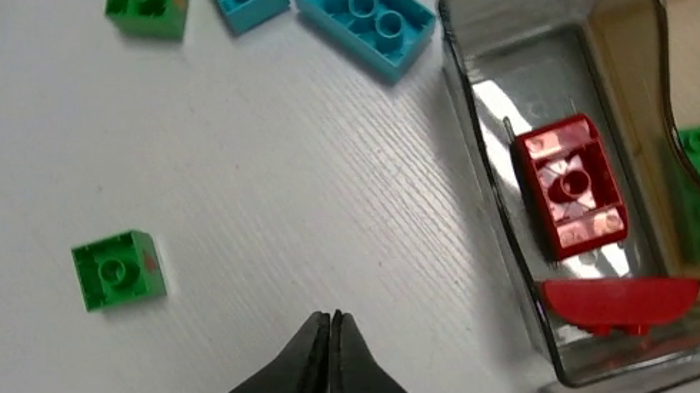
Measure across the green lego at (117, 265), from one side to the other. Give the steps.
Actual size ≈ 3.1 cm
Edges: (110, 238), (126, 301)
Apparent size = sqrt((126 - 110)^2 + (301 - 238)^2) = 65 px
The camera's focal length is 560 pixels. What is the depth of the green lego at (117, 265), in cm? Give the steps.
Depth = focal length * actual size / apparent size = 560 * 3.1 / 65 = 26.7 cm
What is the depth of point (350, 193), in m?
0.278
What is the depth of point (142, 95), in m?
0.287
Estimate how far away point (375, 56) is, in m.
0.265
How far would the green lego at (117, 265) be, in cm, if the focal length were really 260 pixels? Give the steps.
Depth = focal length * actual size / apparent size = 260 * 3.1 / 65 = 12.4 cm
